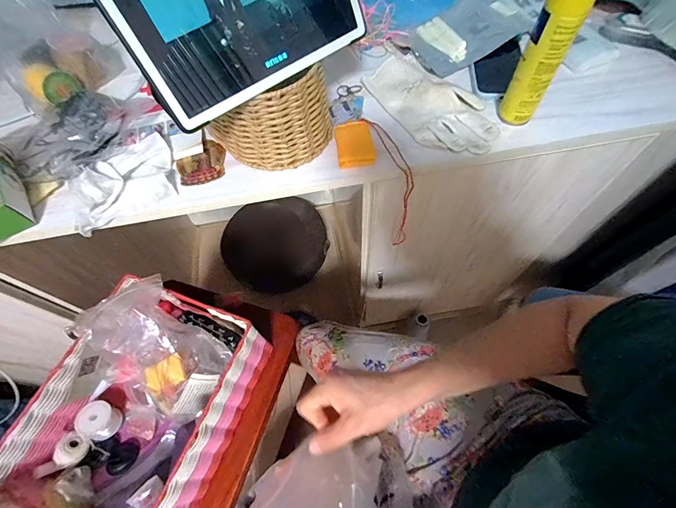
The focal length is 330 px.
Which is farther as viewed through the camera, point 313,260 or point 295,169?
point 313,260

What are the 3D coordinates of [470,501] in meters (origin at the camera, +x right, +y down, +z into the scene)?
(0.167, 0.313, 0.411)

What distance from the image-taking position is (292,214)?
1.18 meters

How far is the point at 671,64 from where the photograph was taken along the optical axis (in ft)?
1.64

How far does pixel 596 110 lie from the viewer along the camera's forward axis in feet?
1.54

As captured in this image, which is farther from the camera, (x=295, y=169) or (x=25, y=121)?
(x=25, y=121)

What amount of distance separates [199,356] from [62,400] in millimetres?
228

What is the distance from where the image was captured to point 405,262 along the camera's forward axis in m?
0.69

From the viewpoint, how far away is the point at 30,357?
2.624ft

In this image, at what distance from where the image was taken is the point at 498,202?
559 millimetres

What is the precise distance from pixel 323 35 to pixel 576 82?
40.2cm

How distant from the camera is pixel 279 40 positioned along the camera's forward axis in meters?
0.33

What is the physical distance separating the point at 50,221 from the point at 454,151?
52.3 centimetres

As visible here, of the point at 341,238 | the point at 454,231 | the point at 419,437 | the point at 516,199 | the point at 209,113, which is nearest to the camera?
the point at 209,113

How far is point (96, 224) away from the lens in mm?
406

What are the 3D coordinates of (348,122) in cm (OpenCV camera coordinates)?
(1.4, -18.3, 45.4)

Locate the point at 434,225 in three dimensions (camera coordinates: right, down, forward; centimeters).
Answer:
(17.5, -5.1, 59.2)

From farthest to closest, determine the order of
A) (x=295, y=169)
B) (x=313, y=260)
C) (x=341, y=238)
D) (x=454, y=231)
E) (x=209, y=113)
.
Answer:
1. (x=341, y=238)
2. (x=313, y=260)
3. (x=454, y=231)
4. (x=295, y=169)
5. (x=209, y=113)

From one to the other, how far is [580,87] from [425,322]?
0.66 meters

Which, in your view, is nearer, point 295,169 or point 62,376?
point 295,169

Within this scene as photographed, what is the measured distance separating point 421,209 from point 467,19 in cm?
33.0

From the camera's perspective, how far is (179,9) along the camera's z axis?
0.28m

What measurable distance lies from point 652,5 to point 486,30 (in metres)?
0.26
